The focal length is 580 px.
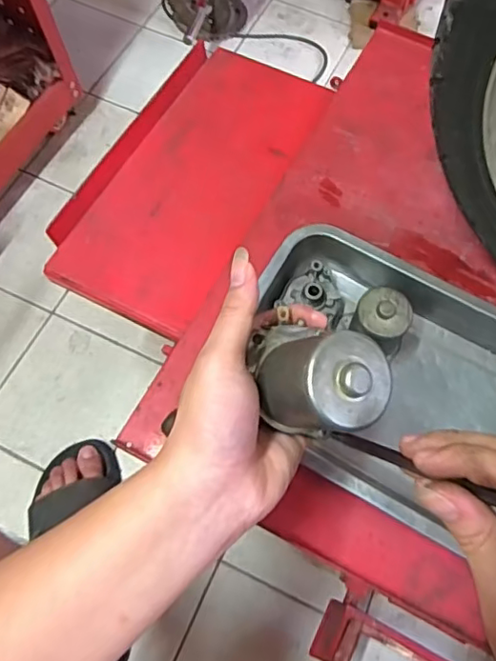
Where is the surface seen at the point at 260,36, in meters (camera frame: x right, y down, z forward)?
(0.024, -0.589, 1.096)

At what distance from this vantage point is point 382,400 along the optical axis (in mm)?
290

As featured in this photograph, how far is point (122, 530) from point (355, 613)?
1.564 ft

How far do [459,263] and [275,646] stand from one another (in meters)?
0.530

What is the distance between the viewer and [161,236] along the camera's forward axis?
614 millimetres

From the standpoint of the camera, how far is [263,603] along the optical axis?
78.8cm

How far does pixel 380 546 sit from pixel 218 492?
0.253m

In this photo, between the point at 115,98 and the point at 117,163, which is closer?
the point at 117,163

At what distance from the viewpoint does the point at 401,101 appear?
644mm

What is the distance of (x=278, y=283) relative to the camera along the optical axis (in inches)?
21.53

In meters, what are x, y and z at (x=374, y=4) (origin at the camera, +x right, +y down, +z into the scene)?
(0.263, -0.684, 1.119)

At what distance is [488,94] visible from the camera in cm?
43.0

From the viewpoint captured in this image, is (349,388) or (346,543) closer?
(349,388)

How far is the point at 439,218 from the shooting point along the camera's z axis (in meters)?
0.608

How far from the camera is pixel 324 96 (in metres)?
0.660

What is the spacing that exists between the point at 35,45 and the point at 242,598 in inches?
33.98

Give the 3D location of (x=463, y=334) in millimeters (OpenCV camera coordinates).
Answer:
(213, 4, 558)

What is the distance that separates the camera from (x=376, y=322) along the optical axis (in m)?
0.493

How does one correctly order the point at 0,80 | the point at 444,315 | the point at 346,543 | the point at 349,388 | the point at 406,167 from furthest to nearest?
the point at 0,80 > the point at 406,167 > the point at 444,315 > the point at 346,543 > the point at 349,388

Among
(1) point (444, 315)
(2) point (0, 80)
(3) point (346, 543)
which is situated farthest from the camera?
(2) point (0, 80)

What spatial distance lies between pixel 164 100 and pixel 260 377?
454 mm

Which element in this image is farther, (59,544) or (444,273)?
(444,273)

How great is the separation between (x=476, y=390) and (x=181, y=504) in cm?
34.7
